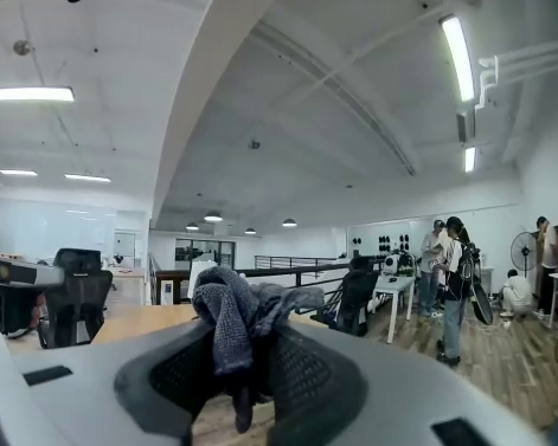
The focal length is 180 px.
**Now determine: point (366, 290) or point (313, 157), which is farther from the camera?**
point (313, 157)

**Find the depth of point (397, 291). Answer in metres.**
around 1.99 meters

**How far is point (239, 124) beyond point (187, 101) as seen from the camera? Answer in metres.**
around 2.08 meters

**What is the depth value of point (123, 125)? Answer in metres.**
around 2.49 meters

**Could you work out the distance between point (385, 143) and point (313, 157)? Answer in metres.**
around 1.65 meters

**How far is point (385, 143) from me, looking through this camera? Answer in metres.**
around 3.46 meters

